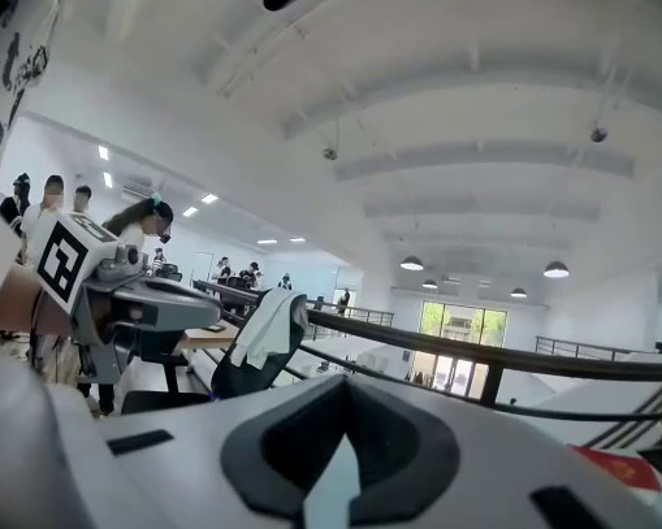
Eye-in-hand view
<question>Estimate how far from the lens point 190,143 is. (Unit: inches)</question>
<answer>About 87.3 inches from the camera.</answer>
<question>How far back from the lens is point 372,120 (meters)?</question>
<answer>Point 372,120 sits about 2.528 meters away.</answer>
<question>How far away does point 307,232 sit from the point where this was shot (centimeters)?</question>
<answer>395.1 centimeters from the camera.</answer>
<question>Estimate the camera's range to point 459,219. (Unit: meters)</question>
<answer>I'd say 3.907 meters.</answer>
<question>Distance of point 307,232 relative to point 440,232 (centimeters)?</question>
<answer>Approximately 334.7 centimeters.</answer>
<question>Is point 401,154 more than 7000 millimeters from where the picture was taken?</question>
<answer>No</answer>
